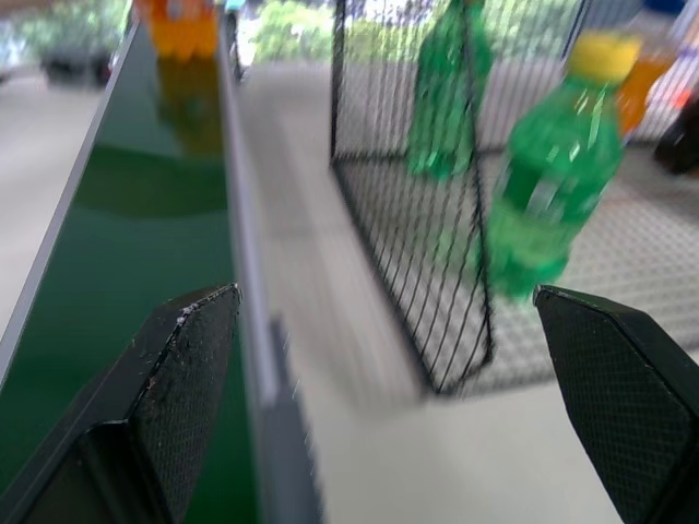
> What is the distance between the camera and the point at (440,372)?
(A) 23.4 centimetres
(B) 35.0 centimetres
(A) 23.4 centimetres
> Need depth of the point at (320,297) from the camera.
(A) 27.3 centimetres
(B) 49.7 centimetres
(A) 27.3 centimetres
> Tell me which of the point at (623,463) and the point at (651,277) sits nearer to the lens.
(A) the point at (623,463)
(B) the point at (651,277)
(A) the point at (623,463)
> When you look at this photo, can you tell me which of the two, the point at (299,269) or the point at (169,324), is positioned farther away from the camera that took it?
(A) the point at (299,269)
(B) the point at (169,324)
(A) the point at (299,269)
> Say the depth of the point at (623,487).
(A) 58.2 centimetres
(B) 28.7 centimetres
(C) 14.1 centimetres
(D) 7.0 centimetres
(D) 7.0 centimetres
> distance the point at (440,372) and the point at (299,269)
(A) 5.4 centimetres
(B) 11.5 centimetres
(B) 11.5 centimetres
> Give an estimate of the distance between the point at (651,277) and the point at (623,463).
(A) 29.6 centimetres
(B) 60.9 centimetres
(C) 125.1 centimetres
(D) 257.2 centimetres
(A) 29.6 centimetres
